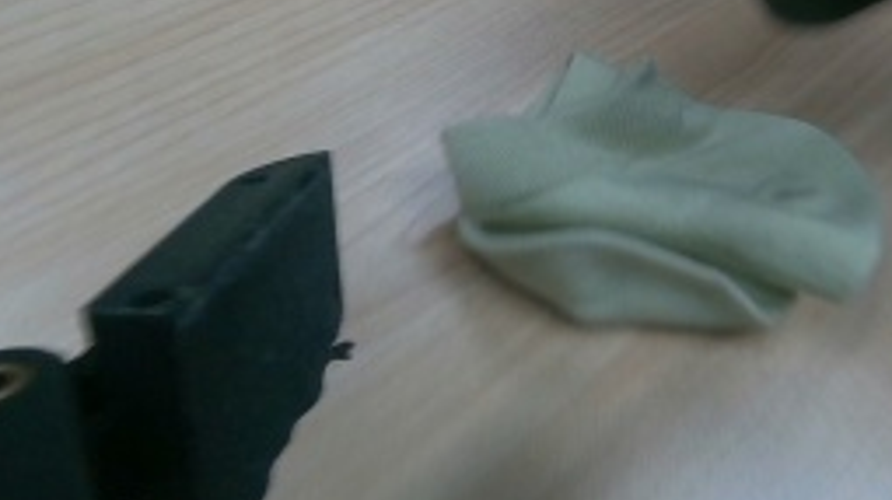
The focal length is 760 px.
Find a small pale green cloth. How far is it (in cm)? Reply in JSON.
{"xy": [669, 204], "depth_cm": 16.0}
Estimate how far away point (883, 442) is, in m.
0.163
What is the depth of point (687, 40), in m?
0.223
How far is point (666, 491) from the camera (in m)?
0.145
